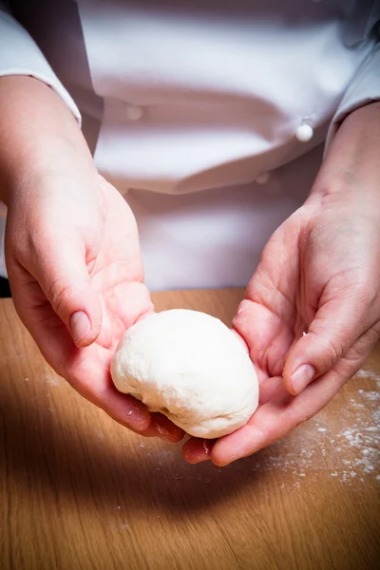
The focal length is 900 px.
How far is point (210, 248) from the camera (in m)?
0.77
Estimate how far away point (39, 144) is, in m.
0.59
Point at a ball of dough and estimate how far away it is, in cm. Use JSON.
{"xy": [187, 372], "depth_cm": 53.8}
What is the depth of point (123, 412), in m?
0.54
